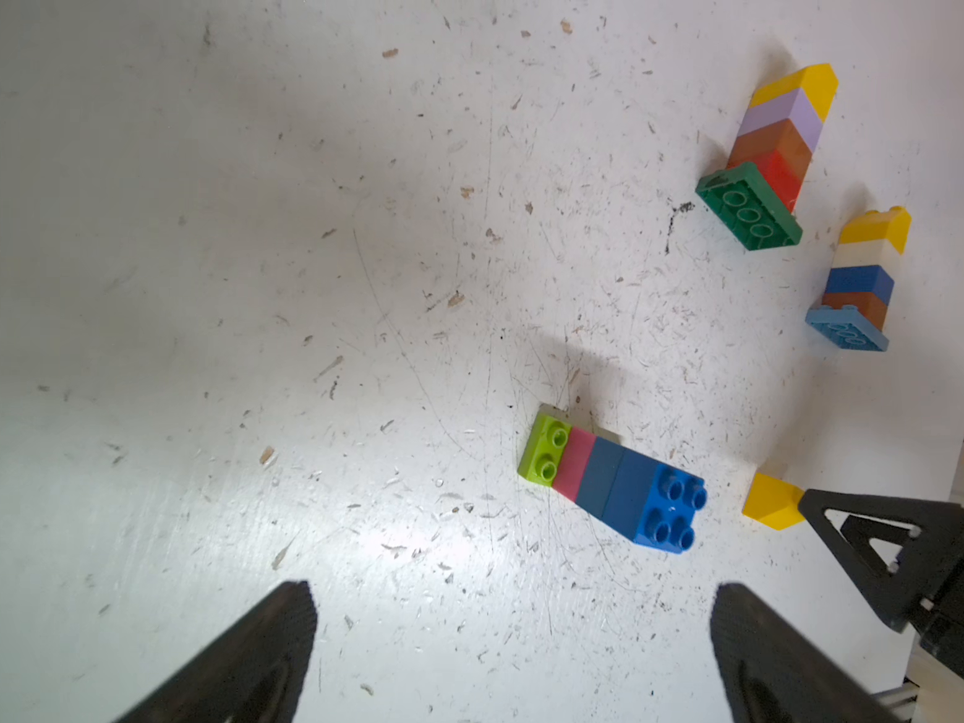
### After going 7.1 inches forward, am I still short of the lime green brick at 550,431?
No.

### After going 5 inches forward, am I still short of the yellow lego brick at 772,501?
Yes.

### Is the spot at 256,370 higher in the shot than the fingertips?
Yes.

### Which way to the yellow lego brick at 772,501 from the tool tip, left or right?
Right.

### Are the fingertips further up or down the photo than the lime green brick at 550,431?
Down.

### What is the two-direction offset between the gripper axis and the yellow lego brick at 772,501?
Right: 7.3 inches / down: 4.8 inches.

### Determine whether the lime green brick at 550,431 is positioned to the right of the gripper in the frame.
Yes.

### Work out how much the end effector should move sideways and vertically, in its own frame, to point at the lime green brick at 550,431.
Right: 0.7 inches / down: 1.1 inches.

